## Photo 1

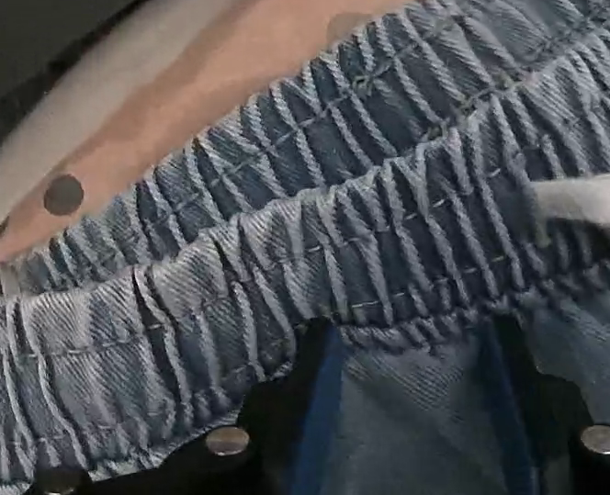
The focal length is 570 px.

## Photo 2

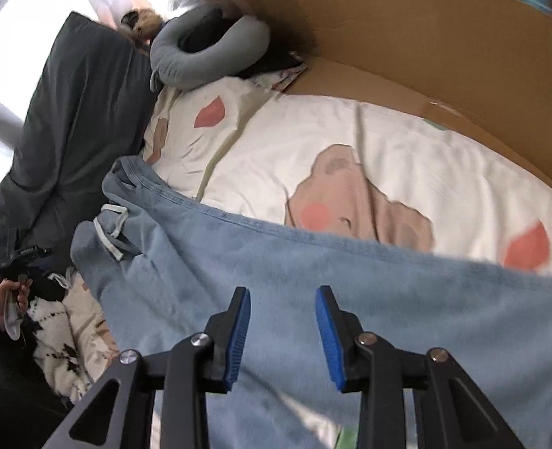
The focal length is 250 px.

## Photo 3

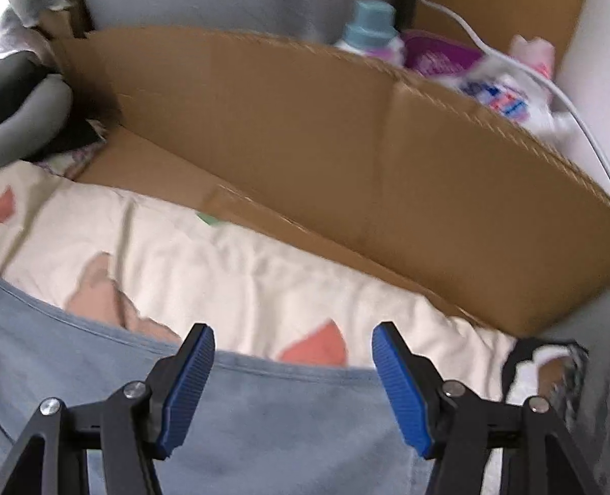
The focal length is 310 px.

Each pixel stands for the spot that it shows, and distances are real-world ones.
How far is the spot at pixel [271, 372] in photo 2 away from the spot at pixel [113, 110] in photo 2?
0.660 m.
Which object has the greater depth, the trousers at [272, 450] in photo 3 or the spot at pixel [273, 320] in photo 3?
The spot at pixel [273, 320] in photo 3.
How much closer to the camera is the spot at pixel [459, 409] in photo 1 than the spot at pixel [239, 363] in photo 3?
0.167 m.
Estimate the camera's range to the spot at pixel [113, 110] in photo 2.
0.475 m.
